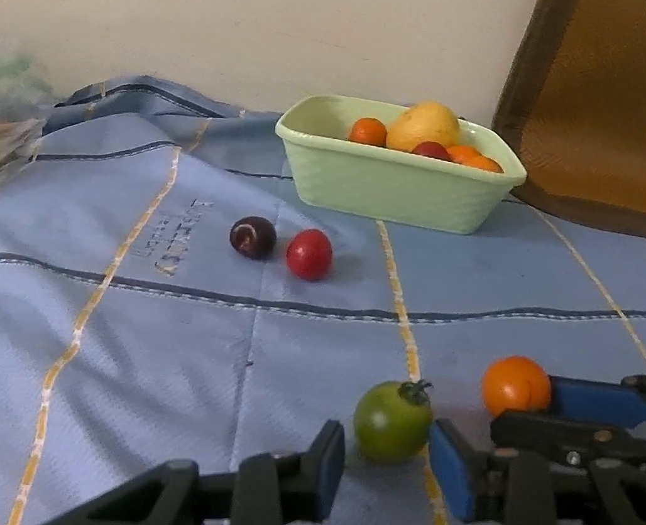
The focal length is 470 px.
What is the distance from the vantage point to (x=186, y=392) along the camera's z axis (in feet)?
0.597

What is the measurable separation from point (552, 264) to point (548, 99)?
241 millimetres

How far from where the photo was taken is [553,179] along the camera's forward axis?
1.479ft

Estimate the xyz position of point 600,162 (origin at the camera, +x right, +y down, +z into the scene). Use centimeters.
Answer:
(32.0, -12.9, 47.5)

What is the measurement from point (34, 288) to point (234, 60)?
30.2 cm

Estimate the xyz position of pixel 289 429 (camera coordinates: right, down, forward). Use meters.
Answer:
(-0.014, 0.064, 0.174)

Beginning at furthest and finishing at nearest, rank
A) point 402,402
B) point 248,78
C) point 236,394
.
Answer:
point 248,78 > point 236,394 > point 402,402

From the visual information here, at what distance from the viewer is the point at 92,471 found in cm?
14.4

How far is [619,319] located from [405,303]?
152mm

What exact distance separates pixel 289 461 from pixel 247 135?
0.372 metres

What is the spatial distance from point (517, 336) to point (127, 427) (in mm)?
196

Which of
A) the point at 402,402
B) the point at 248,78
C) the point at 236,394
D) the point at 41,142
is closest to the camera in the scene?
the point at 402,402

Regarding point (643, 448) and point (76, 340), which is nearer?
point (643, 448)

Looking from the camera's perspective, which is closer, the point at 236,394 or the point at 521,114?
the point at 236,394

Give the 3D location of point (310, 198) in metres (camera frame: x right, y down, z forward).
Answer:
(-0.009, -0.045, 0.326)

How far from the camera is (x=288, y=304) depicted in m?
0.235

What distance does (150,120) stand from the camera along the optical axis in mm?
412

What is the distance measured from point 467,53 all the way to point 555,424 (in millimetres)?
408

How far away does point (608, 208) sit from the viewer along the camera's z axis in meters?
0.414

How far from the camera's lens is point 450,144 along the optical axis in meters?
0.373

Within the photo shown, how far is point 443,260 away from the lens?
290mm

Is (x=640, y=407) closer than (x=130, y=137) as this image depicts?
Yes

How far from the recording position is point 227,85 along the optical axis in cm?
44.2
